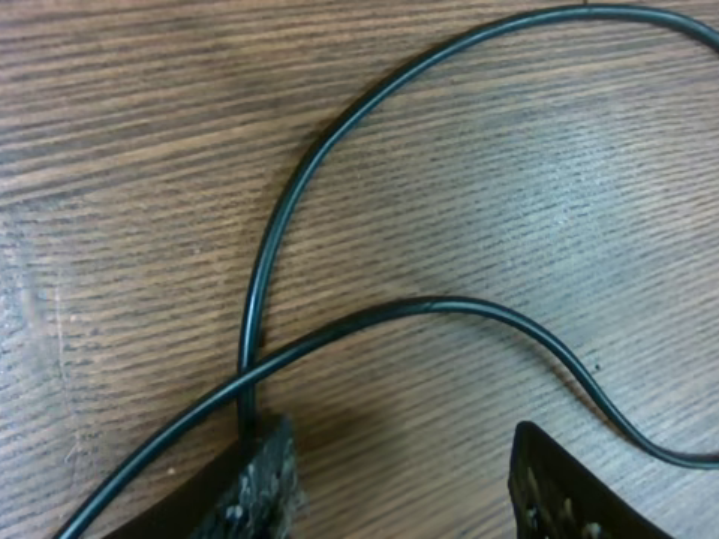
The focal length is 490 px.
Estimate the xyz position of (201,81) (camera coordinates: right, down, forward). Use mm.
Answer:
(-29, -35, 93)

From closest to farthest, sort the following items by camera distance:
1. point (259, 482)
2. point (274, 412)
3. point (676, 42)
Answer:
point (259, 482), point (274, 412), point (676, 42)

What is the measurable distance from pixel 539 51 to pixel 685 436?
0.123m

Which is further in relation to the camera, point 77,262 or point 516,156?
point 516,156

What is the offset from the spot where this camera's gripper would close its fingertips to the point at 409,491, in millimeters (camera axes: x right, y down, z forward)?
(3, 18, 17)

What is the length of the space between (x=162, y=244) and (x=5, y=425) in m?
0.039

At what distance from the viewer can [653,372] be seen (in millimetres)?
135

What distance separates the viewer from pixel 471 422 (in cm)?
11.6

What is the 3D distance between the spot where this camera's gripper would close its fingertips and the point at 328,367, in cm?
2.2

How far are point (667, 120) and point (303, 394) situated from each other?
0.410 feet

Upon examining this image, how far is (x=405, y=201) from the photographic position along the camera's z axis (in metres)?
0.107

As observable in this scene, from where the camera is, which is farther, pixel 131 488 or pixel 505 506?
pixel 505 506

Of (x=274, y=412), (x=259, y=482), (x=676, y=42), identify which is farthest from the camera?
(x=676, y=42)

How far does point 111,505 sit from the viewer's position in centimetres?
9.3

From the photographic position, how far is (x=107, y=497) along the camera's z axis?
0.091 meters

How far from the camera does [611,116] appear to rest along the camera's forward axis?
0.125 m

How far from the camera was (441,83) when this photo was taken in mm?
108

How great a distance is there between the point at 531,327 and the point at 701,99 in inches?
3.58

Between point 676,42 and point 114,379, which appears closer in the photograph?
point 114,379

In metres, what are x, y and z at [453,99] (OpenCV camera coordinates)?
(0.022, -0.039, 0.109)

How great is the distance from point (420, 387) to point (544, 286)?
0.041m

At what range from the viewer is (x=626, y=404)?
0.132 meters

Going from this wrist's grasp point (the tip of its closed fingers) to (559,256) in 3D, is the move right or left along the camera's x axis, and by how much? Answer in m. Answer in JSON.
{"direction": "right", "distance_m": 0.043}

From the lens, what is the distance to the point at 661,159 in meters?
0.131

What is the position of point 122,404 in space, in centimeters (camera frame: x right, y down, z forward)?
(-4.3, 2.5, 9.2)

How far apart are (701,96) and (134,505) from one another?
0.178 m

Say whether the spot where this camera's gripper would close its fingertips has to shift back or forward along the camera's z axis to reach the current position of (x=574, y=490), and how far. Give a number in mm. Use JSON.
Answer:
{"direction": "back", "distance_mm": 32}
